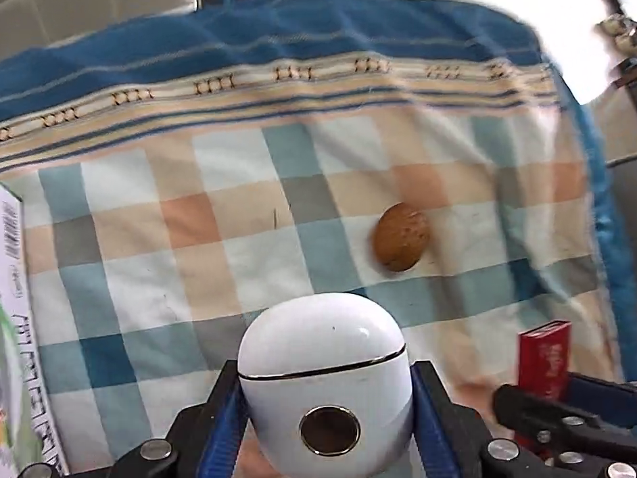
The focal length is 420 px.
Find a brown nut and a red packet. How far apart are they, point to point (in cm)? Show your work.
Brown nut: pixel (399, 236), depth: about 24.2 cm
Red packet: pixel (543, 346), depth: about 15.4 cm
Gap across the image: about 6.9 cm
Depth gap = 24.2 - 15.4 = 8.8 cm
Straight-line distance = sqrt(gap across the image^2 + depth gap^2) = sqrt(6.9^2 + 8.8^2) = 11.2 cm
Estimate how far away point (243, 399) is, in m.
0.097
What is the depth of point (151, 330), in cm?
21.4
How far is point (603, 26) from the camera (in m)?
1.446
